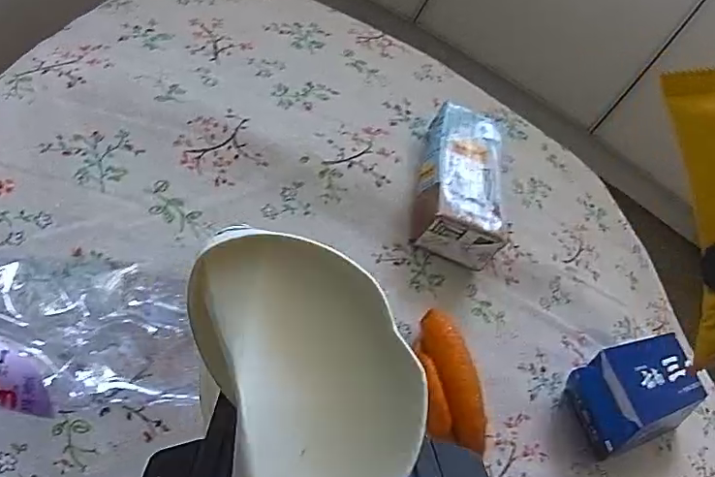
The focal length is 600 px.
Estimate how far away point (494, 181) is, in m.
0.377
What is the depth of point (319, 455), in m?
0.085
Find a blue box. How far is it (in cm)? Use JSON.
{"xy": [634, 393], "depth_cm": 31.4}
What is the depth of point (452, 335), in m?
0.307
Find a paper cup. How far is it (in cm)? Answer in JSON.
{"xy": [299, 340], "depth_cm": 9.7}
